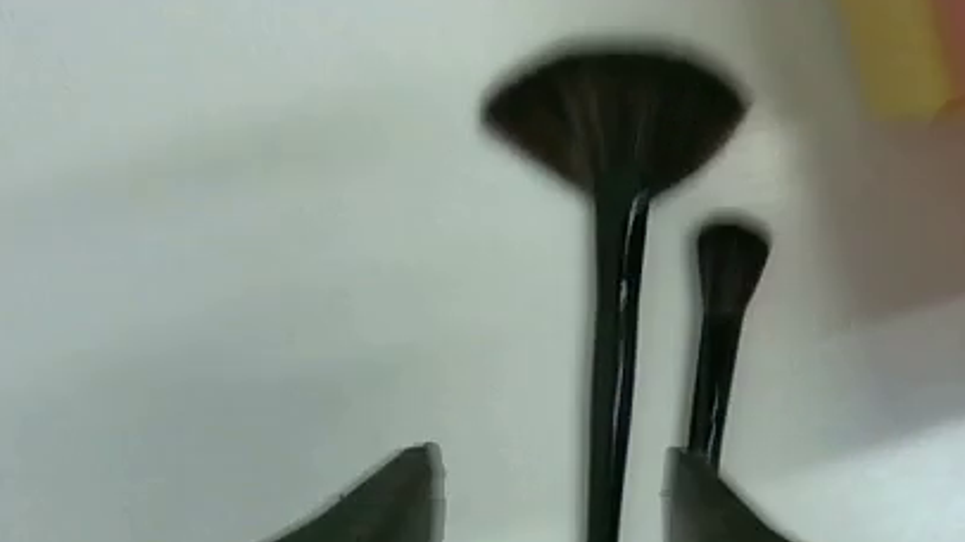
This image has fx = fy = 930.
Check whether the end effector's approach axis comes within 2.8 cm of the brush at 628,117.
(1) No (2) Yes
1
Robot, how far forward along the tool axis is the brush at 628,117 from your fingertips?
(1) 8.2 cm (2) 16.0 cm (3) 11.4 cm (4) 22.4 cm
2
